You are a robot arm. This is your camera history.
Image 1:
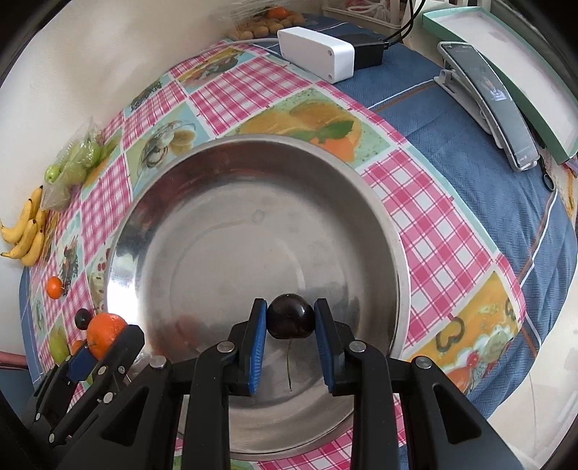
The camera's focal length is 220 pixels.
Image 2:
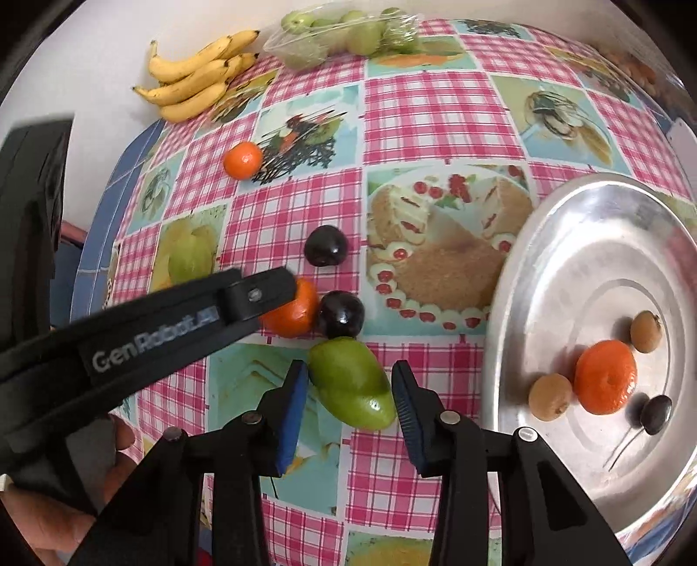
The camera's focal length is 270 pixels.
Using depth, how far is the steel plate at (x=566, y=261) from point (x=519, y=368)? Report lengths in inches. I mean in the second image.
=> Approximately 2.8 inches
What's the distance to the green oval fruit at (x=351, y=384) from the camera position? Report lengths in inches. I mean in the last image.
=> Approximately 4.5 inches
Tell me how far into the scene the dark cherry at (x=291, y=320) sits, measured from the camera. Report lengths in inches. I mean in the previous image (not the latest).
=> Approximately 4.2 inches
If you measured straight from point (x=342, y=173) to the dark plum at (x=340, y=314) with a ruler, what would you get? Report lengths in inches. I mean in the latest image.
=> Approximately 4.4 inches
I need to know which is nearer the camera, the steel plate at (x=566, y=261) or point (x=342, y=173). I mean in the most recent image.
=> The steel plate at (x=566, y=261)
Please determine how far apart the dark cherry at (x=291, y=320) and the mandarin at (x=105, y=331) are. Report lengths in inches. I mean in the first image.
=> Approximately 4.9 inches
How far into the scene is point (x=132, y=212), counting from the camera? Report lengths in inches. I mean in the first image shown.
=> Approximately 6.2 inches
